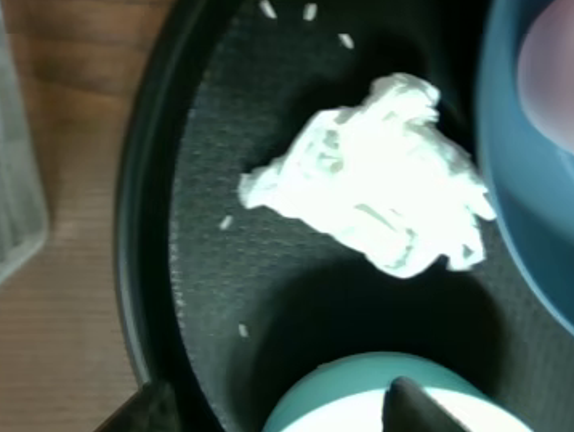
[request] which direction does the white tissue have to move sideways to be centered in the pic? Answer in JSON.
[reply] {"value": "left"}
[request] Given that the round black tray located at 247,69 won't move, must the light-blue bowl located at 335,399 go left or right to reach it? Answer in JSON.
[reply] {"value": "left"}
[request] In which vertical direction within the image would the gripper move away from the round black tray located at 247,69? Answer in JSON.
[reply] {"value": "down"}
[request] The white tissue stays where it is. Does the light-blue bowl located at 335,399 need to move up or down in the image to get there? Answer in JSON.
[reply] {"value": "up"}
